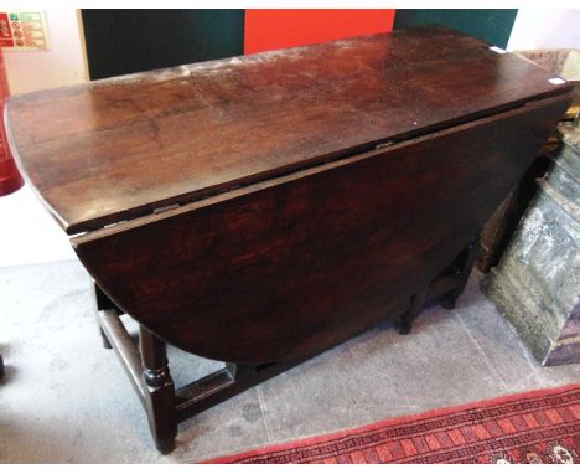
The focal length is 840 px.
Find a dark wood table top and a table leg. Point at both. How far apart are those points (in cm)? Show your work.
Dark wood table top: at (249, 117), depth ≈ 214.9 cm
Table leg: at (158, 391), depth ≈ 221.4 cm
Offset in the image plane ≈ 75.4 cm
Depth offset = 221.4 - 214.9 = 6.5 cm
Straight-line distance = sqrt(offset in the image plane^2 + depth offset^2) = sqrt(75.4^2 + 6.5^2) = 75.7 cm
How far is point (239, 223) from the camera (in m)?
1.953
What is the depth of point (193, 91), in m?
2.232
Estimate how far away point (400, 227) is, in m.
2.288
